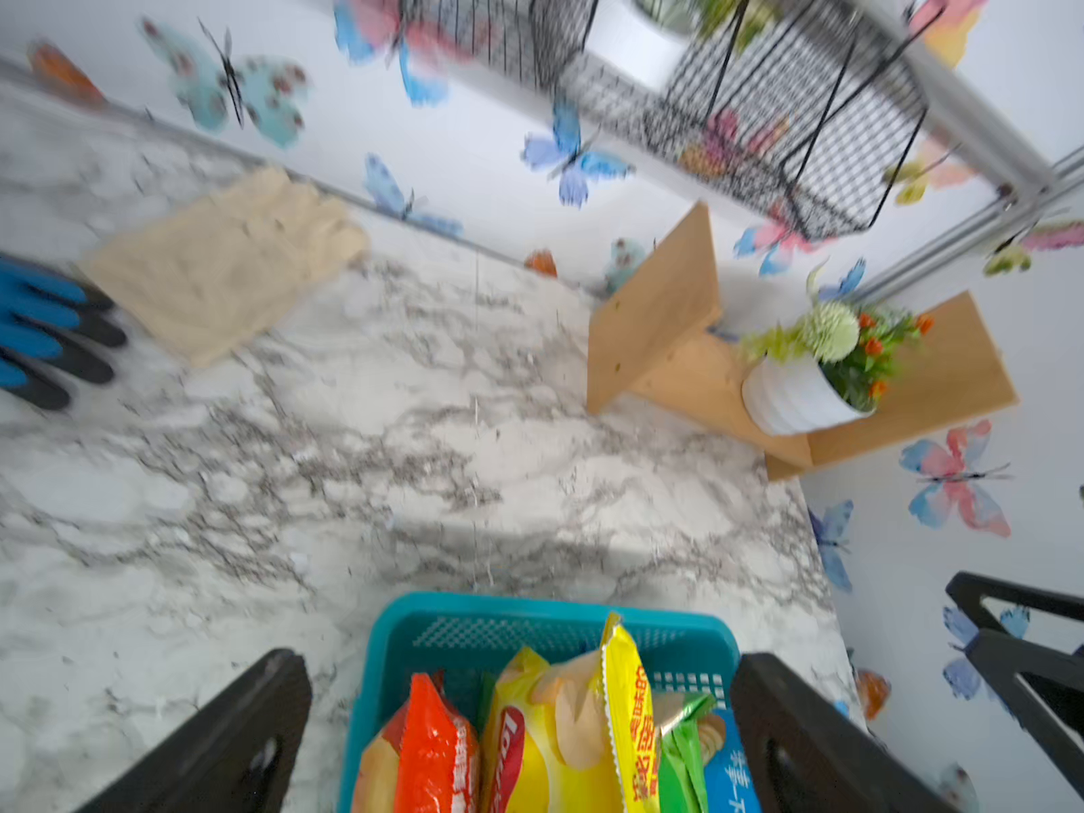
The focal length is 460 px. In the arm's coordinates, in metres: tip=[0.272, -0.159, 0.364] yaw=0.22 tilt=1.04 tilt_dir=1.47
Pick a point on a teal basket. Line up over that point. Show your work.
Teal basket: pixel (438, 631)
Where the gripper would land: (317, 677)
Gap right in the picture ~ 0.080 m
Gap up in the picture ~ 0.031 m
Picture right, in the arm's axes = (cos(yaw), sin(yaw)) = (cos(0.22), sin(0.22)) = (0.976, 0.218)
Picture up, in the arm's axes = (-sin(yaw), cos(yaw)) = (-0.218, 0.976)
Move = gap right * picture right + gap up * picture up = 0.080 * (0.976, 0.218) + 0.031 * (-0.218, 0.976) = (0.071, 0.048) m
New position = tip + move = (0.272, -0.159) + (0.071, 0.048) = (0.343, -0.111) m
Length of the move = sqrt(0.071**2 + 0.048**2) = 0.086 m
Lined up before moving (within 0.02 m)? 0.086 >= 0.02, so no
